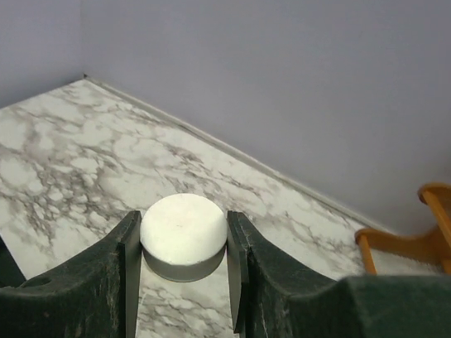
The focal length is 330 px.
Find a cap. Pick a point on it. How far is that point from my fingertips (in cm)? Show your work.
Where the fingertips would meet: pixel (186, 218), depth ~ 14.9 cm
Cap: pixel (183, 227), depth ~ 14.0 cm
Ahead = object depth - fingertip depth = 14.0 - 14.9 = -0.9 cm
Right of the fingertips ~ -0.1 cm
Down from the fingertips ~ 0.3 cm
Total distance = sqrt(ahead**2 + right**2 + down**2) = sqrt((-0.9)**2 + (-0.1)**2 + 0.3**2) = 1.0 cm
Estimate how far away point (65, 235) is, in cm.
51.3
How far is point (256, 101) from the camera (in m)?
0.704
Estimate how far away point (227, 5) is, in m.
0.635
